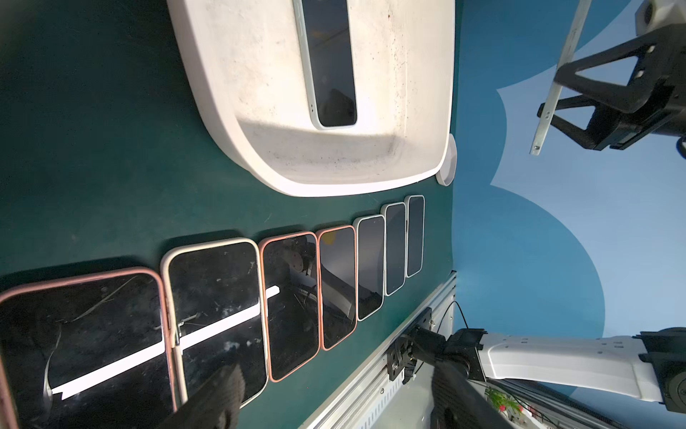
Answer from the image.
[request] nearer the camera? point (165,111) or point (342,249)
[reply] point (165,111)
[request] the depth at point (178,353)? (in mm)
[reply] 186
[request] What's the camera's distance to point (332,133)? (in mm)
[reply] 292
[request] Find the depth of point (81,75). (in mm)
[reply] 139
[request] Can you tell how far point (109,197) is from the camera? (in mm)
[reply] 153
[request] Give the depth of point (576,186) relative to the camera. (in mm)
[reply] 527
